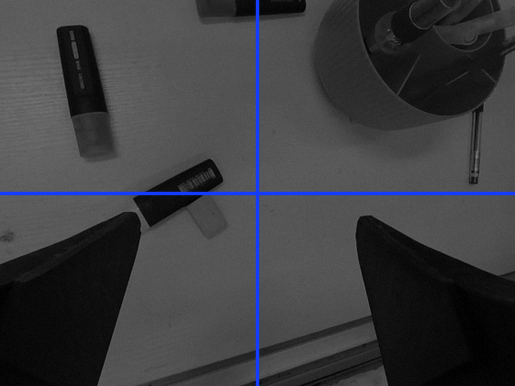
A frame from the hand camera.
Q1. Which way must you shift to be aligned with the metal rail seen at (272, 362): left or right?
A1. Right, judging by the image.

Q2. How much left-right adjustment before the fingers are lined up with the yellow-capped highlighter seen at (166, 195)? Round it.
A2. 0.07 m to the left.

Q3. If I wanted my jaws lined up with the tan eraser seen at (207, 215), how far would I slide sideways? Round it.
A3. About 0.04 m to the left.

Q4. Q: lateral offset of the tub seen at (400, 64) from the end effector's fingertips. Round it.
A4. Roughly 0.12 m to the right.

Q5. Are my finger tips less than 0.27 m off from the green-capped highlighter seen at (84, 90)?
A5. Yes.

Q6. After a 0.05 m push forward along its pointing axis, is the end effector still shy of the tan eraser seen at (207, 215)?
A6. Yes.

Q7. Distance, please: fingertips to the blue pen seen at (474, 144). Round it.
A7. Estimated at 0.36 m.

